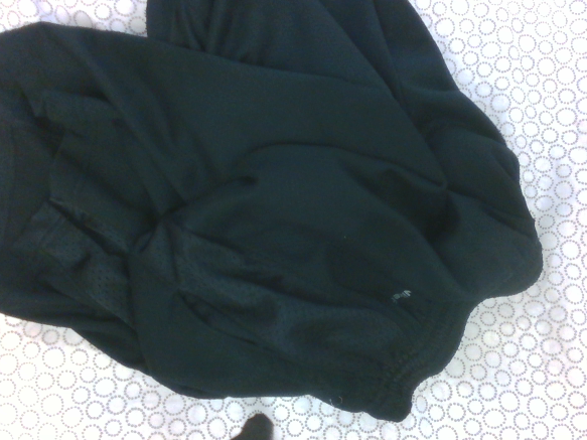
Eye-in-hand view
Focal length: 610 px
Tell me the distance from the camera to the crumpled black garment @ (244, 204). About 438 mm.
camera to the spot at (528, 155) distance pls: About 482 mm.
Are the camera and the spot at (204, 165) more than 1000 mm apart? No.
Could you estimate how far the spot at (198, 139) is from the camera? About 457 mm.
